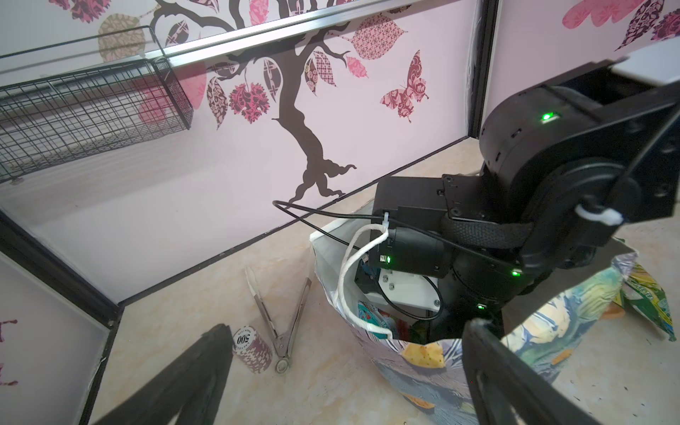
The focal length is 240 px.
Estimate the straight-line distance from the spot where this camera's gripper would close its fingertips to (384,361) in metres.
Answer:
0.130

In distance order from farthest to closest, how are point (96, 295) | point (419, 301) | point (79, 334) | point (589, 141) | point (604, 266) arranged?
point (96, 295), point (79, 334), point (419, 301), point (604, 266), point (589, 141)

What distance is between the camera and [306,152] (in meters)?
0.654

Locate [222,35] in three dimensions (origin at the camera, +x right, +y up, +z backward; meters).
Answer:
(-0.228, 0.292, -0.443)

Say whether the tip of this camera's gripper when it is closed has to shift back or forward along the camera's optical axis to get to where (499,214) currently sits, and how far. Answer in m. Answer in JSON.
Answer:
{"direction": "forward", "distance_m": 0.057}

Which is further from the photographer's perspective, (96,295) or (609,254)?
(96,295)

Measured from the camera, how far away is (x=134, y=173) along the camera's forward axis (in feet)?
1.618

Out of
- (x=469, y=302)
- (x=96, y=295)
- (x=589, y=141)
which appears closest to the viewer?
(x=589, y=141)

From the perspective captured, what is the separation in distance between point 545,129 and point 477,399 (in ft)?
0.400

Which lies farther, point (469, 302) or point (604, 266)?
point (469, 302)

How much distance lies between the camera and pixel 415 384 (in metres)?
0.196

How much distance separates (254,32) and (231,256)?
0.477m

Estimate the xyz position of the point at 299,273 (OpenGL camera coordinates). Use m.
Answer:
(-0.098, -0.148, -0.523)

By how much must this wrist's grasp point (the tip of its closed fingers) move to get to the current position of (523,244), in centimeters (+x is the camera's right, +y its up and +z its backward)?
(10.9, 2.7, -4.8)

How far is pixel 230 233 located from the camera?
0.642m

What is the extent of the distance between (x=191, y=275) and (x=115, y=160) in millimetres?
283

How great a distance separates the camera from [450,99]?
0.814 m

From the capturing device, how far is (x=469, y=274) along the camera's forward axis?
180mm

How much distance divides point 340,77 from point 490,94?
1.760ft

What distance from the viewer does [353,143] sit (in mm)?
710

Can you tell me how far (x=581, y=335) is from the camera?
0.155 metres

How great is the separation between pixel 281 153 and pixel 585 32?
76.7cm

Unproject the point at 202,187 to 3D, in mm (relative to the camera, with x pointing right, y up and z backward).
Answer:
(-339, 32, -566)

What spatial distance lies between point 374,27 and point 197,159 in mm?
524

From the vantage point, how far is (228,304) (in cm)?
49.8

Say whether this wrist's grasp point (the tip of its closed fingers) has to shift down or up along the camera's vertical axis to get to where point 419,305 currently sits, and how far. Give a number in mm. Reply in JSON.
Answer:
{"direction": "down", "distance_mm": 53}
